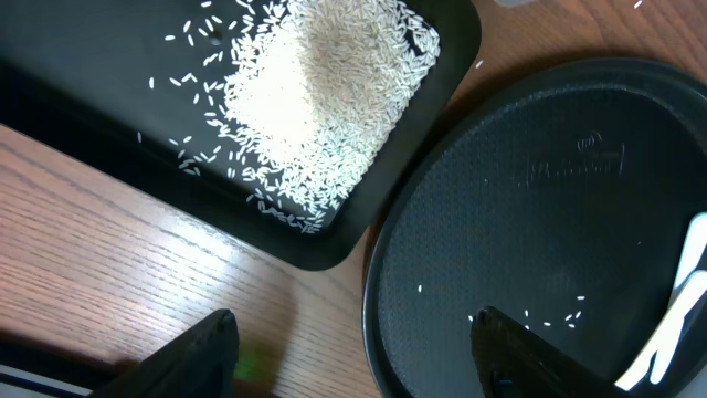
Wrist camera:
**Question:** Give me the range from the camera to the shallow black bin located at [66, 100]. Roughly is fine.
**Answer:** 8 inches

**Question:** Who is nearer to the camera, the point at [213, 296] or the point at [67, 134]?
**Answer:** the point at [67, 134]

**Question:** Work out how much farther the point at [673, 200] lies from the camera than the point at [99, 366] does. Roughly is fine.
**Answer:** 2 inches

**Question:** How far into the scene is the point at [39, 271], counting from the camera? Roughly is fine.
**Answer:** 9 inches

